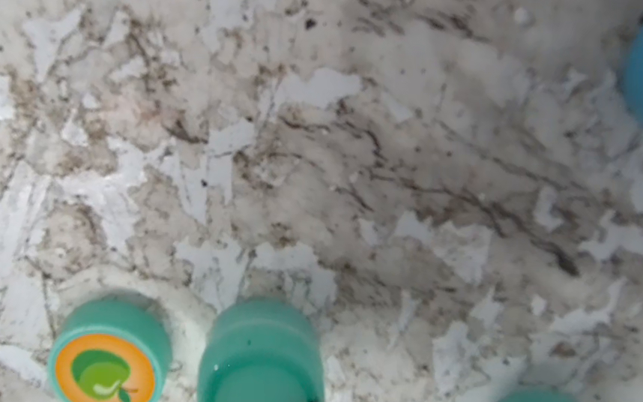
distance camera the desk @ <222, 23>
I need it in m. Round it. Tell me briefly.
The camera sees the desk @ <222, 23> at a depth of 0.09 m.
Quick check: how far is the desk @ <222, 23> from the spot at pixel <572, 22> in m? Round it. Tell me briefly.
The distance of the desk @ <222, 23> from the spot at pixel <572, 22> is about 0.06 m.
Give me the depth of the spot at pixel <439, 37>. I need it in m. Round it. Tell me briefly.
Looking through the camera, the spot at pixel <439, 37> is about 0.09 m away.
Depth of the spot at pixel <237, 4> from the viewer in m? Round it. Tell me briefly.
Measured from the camera, the spot at pixel <237, 4> is 0.09 m away.
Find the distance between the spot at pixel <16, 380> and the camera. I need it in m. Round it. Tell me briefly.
Seen from the camera, the spot at pixel <16, 380> lies at a depth of 0.12 m.
